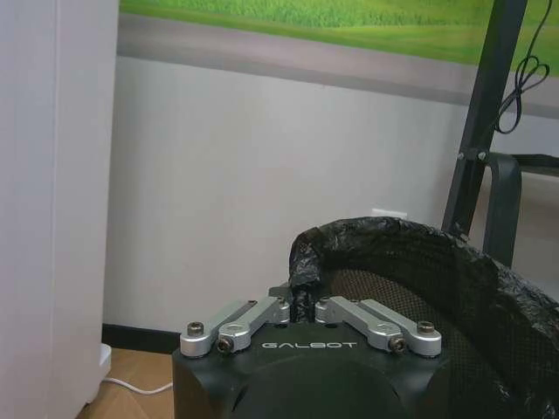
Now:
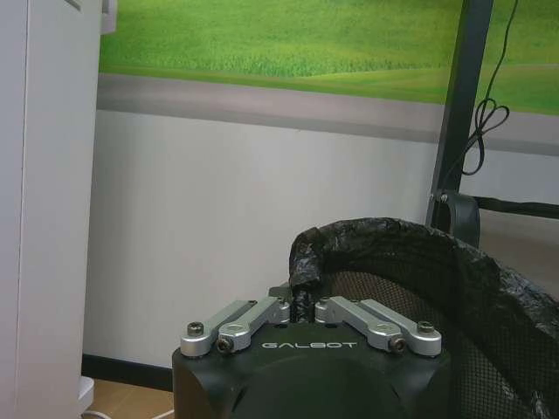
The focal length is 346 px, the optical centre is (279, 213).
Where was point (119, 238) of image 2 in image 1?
[126, 199]
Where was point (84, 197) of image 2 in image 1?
[106, 149]
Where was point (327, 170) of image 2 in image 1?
[352, 129]
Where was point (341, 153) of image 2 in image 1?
[366, 111]
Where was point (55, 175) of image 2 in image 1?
[83, 119]
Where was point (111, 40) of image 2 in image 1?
out of view
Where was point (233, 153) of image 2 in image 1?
[254, 108]
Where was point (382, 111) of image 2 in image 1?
[409, 69]
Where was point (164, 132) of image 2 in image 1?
[178, 82]
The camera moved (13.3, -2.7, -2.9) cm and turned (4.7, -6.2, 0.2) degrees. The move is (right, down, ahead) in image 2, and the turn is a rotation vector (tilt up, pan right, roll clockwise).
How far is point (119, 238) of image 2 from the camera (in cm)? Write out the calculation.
Same point in image 1: (126, 199)
Lens distortion: small
Corrected for the turn = (126, 199) rotated by (-4.7, 6.2, -0.2) degrees = (169, 228)
Disparity in x = 169 - 119 = 50 px
Pixels from centre = 169 - 279 = -110 px
Depth = (focal length * move right - pixels from centre * move ahead) / disparity = (346 * 13.3 - (-110) * (-2.9)) / 50 = (4601.8 - 319) / 50 = 4282.8 / 50 = 85.7 cm
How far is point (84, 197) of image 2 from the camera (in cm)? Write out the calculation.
Same point in image 1: (106, 149)
Lens distortion: small
Corrected for the turn = (106, 149) rotated by (-4.7, 6.2, -0.2) degrees = (152, 181)
Disparity in x = 152 - 84 = 68 px
Pixels from centre = 152 - 279 = -127 px
Depth = (focal length * move right - pixels from centre * move ahead) / disparity = (346 * 13.3 - (-127) * (-2.9)) / 68 = (4601.8 - 368.3) / 68 = 4233.5 / 68 = 62.3 cm
